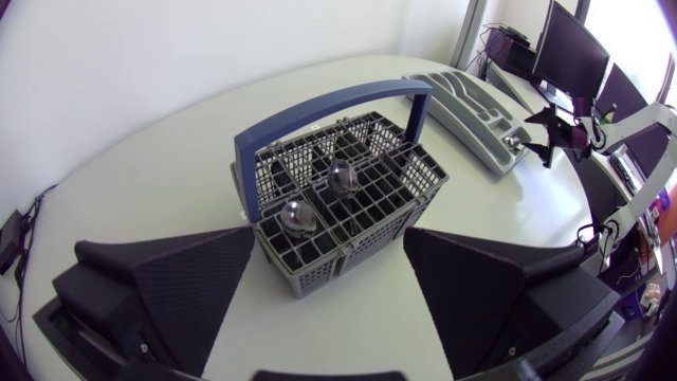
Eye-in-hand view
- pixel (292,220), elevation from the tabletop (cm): 13.3
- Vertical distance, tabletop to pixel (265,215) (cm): 11.7
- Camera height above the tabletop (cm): 31.3
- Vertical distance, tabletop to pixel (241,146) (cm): 20.5
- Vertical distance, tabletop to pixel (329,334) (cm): 0.0
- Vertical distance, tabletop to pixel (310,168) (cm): 11.3
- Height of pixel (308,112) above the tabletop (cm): 21.4
